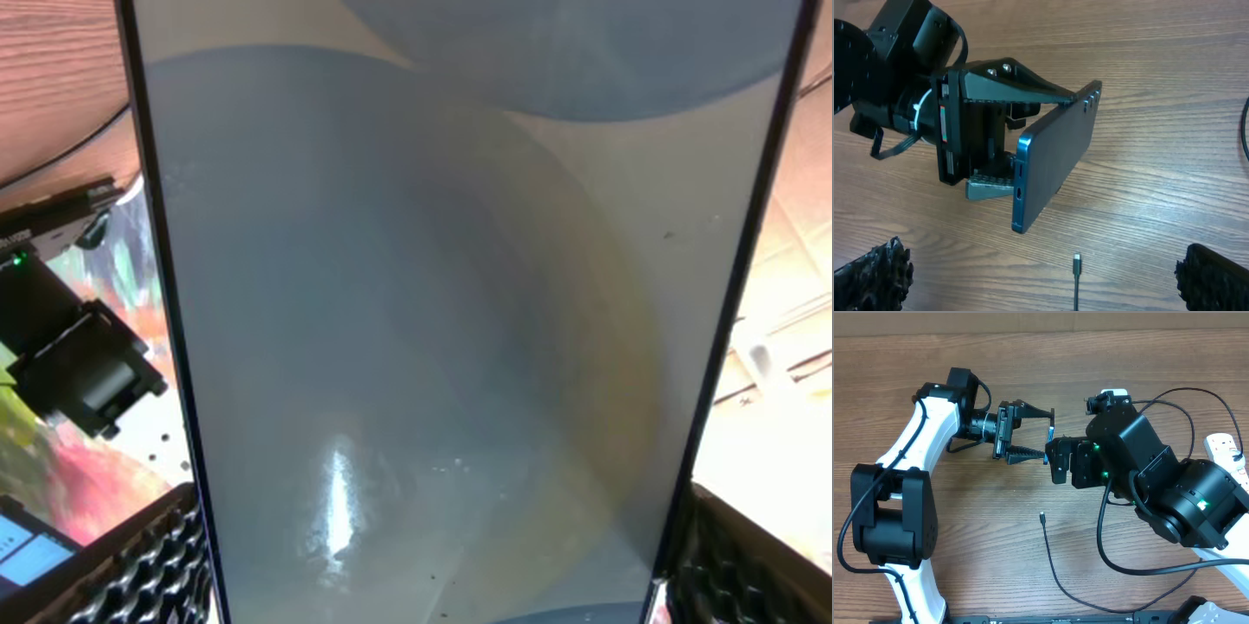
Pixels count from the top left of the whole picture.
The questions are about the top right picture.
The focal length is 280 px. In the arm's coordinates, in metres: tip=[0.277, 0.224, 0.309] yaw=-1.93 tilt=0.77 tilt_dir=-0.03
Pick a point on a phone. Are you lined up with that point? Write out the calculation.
Phone: pixel (1054, 156)
Where the gripper would land if lowered vertically: (1119, 241)
Offset right in the image ≈ -0.024 m
Offset up in the image ≈ 0.061 m
Image right, in the arm's axes = (cos(yaw), sin(yaw)) = (cos(-1.93), sin(-1.93)) = (-0.352, -0.936)
Image up, in the arm's axes = (-sin(yaw), cos(yaw)) = (0.936, -0.352)
Move = offset right × image right + offset up × image up = -0.024 × (-0.352, -0.936) + 0.061 × (0.936, -0.352) = (0.066, 0.001) m
New position = tip + move = (0.277, 0.224) + (0.066, 0.001) = (0.343, 0.225) m
Length of the move = √(0.066² + 0.001²) = 0.066 m
Lined up (within 0.02 m)? 0.066 ≥ 0.02, so no
